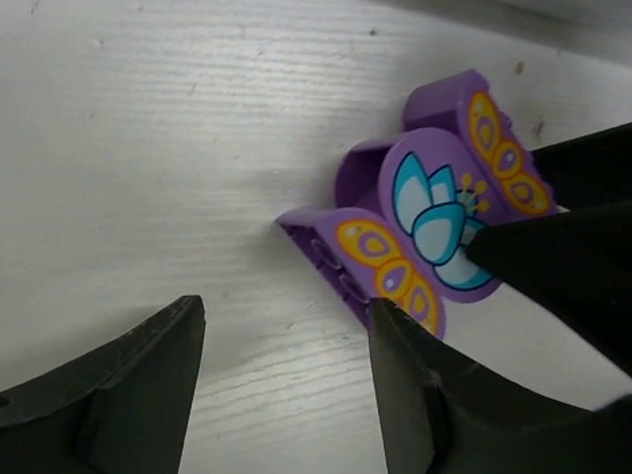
In the real scene, pixel [382, 346] and pixel [313, 327] are separated by 7.5 cm, point to point.
In the real scene, pixel [561, 203] and pixel [332, 204] are separated by 9.5 cm, point to point.
In the real scene, pixel [108, 147] and pixel [367, 259] are separated by 8.5 cm, point to point.
The estimated depth of pixel [367, 259] from the camera is 16.1 cm.
Pixel [313, 327] is farther from the camera than pixel [108, 147] by 3.2 cm.
